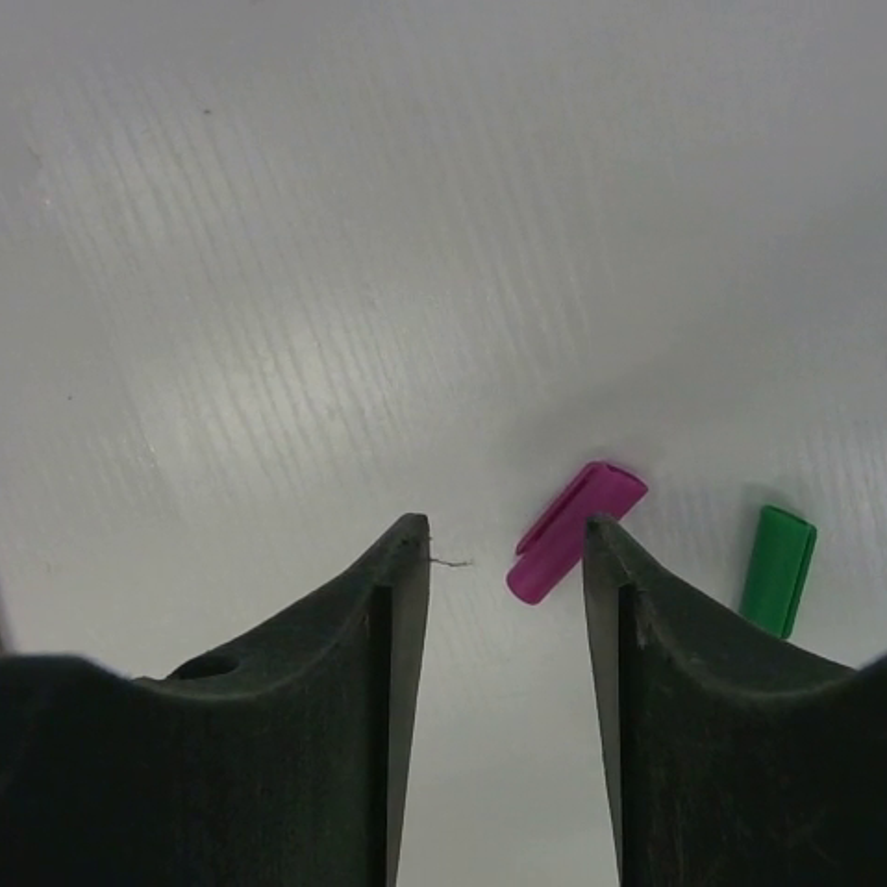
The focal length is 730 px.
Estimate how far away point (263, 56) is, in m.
0.162
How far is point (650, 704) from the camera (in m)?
0.076
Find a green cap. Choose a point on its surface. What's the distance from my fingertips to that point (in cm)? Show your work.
Where the fingertips would meet: at (504, 529), depth ≈ 15.0 cm
Green cap: at (776, 569), depth ≈ 17.0 cm
Forward = object depth - fingertip depth = 17.0 - 15.0 = 2.0 cm
Right of the fingertips ≈ 6.4 cm
Down from the fingertips ≈ 1.2 cm
Distance = √(forward² + right² + down²) = √(2.0² + 6.4² + 1.2²) = 6.8 cm
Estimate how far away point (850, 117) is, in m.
0.150
